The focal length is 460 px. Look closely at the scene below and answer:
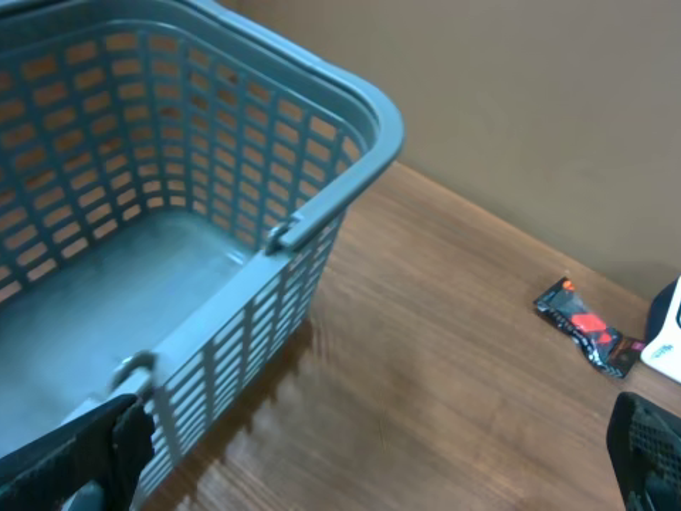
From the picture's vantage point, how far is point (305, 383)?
0.494 meters

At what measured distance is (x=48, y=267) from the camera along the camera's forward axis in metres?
0.481

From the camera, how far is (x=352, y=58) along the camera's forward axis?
2.313ft

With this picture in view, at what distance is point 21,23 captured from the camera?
14.03 inches

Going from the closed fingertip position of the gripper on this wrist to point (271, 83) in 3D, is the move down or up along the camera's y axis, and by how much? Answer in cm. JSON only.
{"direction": "up", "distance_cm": 17.9}

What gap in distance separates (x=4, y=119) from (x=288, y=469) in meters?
0.380

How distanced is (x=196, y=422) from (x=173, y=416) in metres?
0.070

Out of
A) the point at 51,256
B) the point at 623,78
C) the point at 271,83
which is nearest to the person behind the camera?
the point at 271,83

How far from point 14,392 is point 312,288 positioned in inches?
10.75

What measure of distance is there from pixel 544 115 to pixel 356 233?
0.978 feet

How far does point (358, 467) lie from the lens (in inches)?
17.64

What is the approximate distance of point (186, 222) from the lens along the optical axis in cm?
56.1

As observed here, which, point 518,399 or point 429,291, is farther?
point 429,291

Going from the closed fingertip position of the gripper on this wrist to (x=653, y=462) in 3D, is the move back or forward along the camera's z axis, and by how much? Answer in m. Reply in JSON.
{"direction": "back", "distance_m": 0.020}

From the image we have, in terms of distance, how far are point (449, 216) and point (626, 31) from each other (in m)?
0.323

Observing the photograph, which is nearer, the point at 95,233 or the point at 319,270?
the point at 319,270

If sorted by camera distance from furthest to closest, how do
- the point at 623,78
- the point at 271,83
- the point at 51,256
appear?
the point at 623,78
the point at 51,256
the point at 271,83

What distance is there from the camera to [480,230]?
2.253 ft

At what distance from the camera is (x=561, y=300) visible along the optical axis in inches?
23.47

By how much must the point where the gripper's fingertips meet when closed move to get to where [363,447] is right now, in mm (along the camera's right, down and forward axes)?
(17, 159, 366)

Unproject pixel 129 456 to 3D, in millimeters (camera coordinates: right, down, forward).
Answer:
(-41, 39, 93)

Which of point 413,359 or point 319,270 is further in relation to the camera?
point 413,359

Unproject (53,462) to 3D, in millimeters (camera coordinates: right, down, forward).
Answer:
(-43, 31, 73)

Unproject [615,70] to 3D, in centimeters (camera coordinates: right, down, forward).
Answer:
(32.4, -21.9, 51.4)

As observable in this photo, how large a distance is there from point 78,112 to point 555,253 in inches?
24.82

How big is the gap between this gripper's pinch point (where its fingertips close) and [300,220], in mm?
173

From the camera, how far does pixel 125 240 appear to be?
0.528 m
